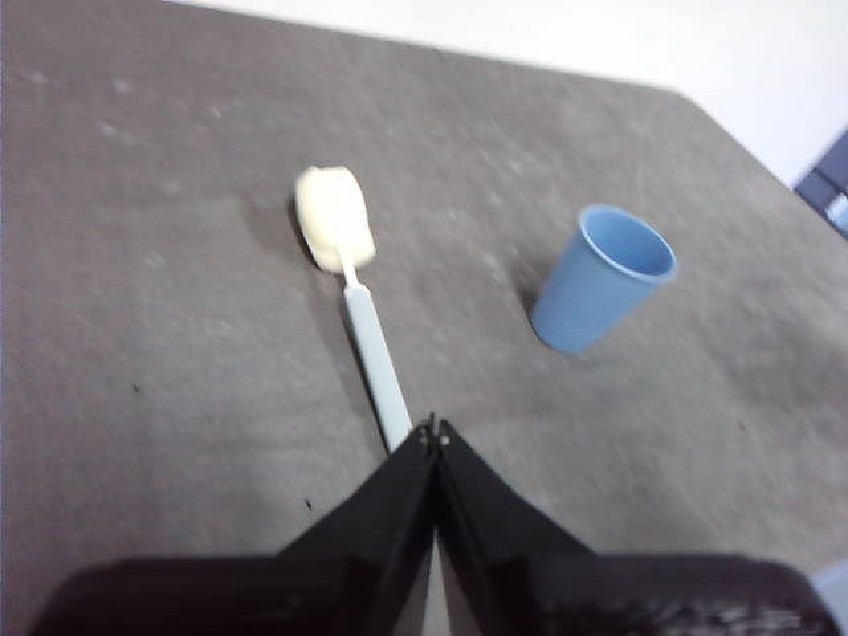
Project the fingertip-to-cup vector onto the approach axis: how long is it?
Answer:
About 12.2 in.
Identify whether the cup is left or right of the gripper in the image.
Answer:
Right.
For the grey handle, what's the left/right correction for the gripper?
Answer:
Left: 1.3 in.
